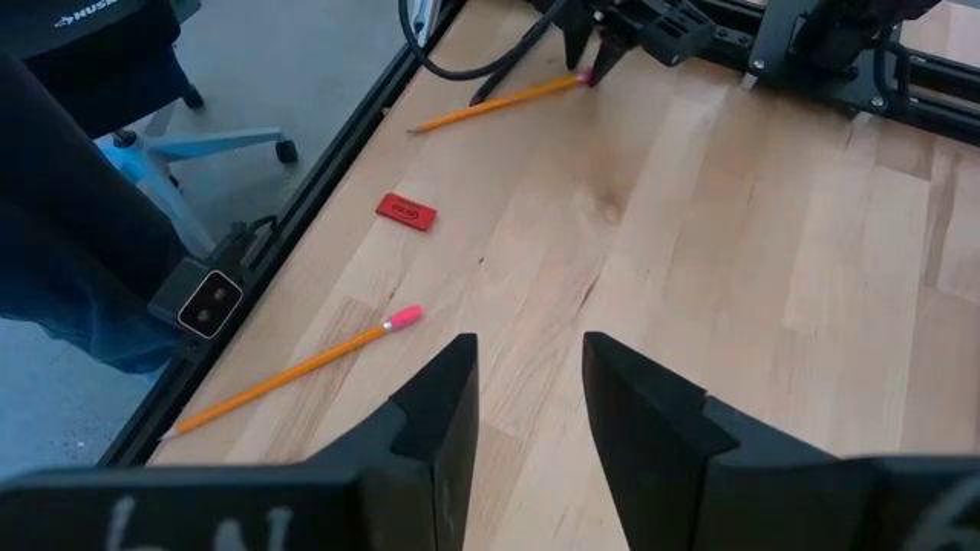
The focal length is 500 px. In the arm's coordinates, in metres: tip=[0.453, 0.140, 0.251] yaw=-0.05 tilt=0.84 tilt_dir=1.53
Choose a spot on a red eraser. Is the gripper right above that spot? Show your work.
Red eraser: pixel (417, 215)
Where the gripper would land: (506, 474)
Error right in the image ≈ -0.073 m
Error up in the image ≈ 0.200 m
Image right, in the arm's axes = (cos(yaw), sin(yaw)) = (cos(-0.05), sin(-0.05)) = (0.999, -0.050)
Image up, in the arm's axes = (-sin(yaw), cos(yaw)) = (0.050, 0.999)
Move = error right · image right + error up · image up = -0.073 · (0.999, -0.050) + 0.200 · (0.050, 0.999) = (-0.063, 0.203) m
Goal = tip + move = (0.453, 0.140) + (-0.063, 0.203) = (0.390, 0.343) m
Distance to move = √((-0.063)² + 0.203²) = 0.213 m
Lined up (within 0.02 m)? 0.213 ≥ 0.02, so no
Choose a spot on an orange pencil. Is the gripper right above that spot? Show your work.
Orange pencil: pixel (409, 314)
Where the gripper would land: (506, 474)
Error right in the image ≈ -0.073 m
Error up in the image ≈ 0.112 m
Image right, in the arm's axes = (cos(yaw), sin(yaw)) = (cos(-0.05), sin(-0.05)) = (0.999, -0.050)
Image up, in the arm's axes = (-sin(yaw), cos(yaw)) = (0.050, 0.999)
Move = error right · image right + error up · image up = -0.073 · (0.999, -0.050) + 0.112 · (0.050, 0.999) = (-0.067, 0.116) m
Goal = tip + move = (0.453, 0.140) + (-0.067, 0.116) = (0.386, 0.256) m
Distance to move = √((-0.067)² + 0.116²) = 0.134 m
Lined up (within 0.02 m)? 0.134 ≥ 0.02, so no
